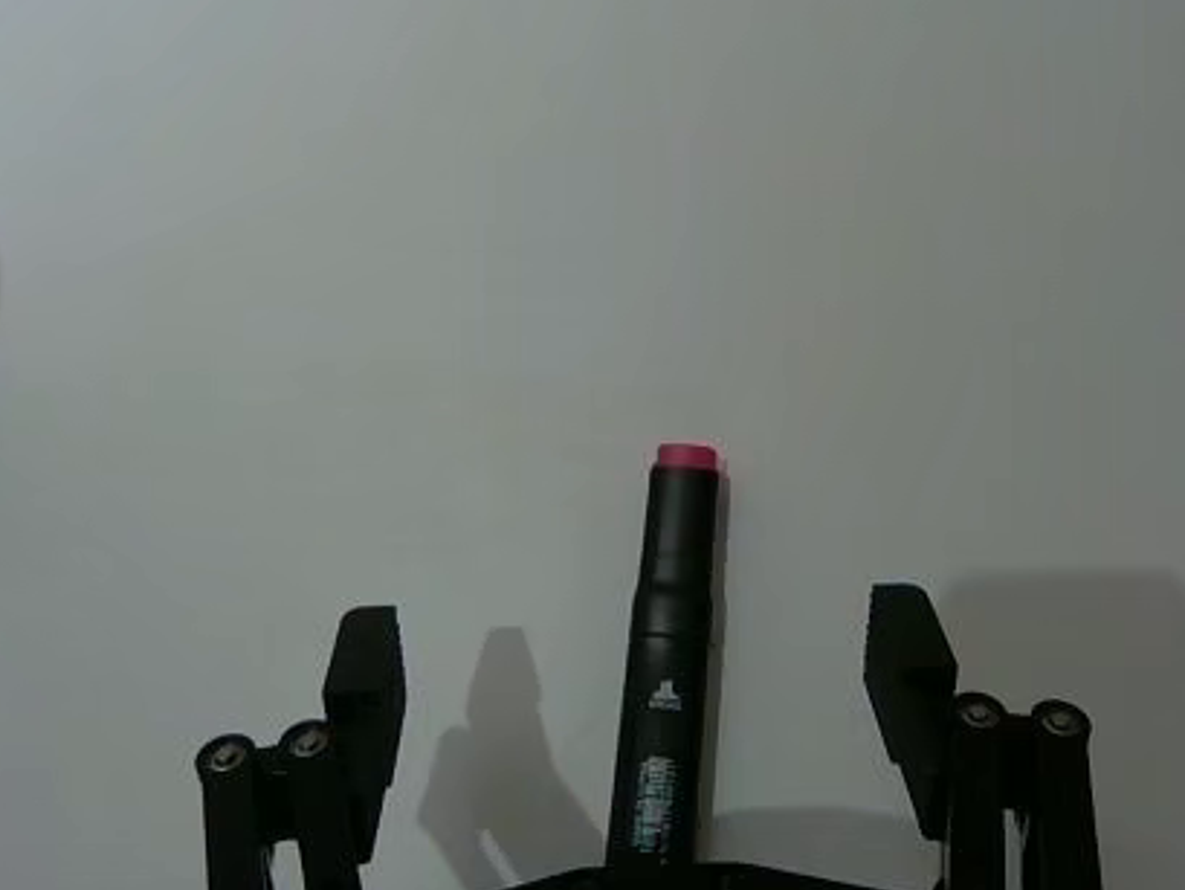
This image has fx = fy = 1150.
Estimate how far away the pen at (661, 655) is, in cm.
20.5
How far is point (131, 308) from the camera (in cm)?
26.6
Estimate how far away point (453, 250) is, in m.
0.264
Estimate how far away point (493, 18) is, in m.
0.288
